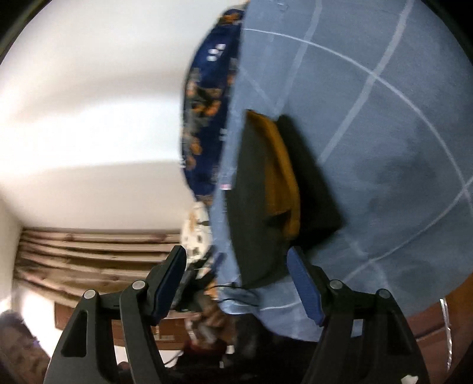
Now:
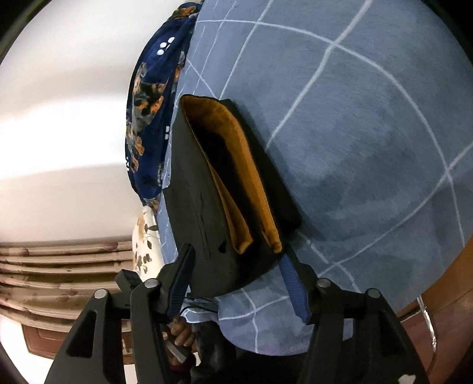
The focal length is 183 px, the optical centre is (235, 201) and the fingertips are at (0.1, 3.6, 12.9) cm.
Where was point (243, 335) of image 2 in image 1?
[283, 323]
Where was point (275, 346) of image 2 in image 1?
[312, 333]
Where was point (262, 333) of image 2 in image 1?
[302, 321]
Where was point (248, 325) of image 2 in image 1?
[289, 314]
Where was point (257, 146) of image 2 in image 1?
[306, 161]
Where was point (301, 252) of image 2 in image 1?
[342, 249]
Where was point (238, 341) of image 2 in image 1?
[277, 329]
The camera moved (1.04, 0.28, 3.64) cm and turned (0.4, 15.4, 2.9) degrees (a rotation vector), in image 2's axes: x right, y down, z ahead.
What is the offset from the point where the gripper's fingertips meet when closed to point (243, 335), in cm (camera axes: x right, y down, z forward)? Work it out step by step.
Same point in image 1: (283, 323)
Lens distortion: too large to triangulate
Depth by eye ≈ 18.8 cm
Right of the camera ≈ 1.0 cm
Down from the camera ≈ 17.4 cm
Offset = (right, down, depth) - fingertips = (1.0, 17.4, 18.8) - (0.1, 3.6, 12.9) = (0.9, 13.8, 5.9) cm
Is that point where the fingertips would close? no
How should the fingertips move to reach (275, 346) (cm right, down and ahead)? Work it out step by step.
Same point in image 1: (312, 333)
Lens distortion: too large to triangulate
Depth by eye ≈ 14.2 cm
Right of the camera ≈ 4.1 cm
Down from the camera ≈ 15.2 cm
Offset = (right, down, depth) - fingertips = (4.1, 15.2, 14.2) - (0.1, 3.6, 12.9) = (4.0, 11.6, 1.3) cm
Is that point where the fingertips would close? no
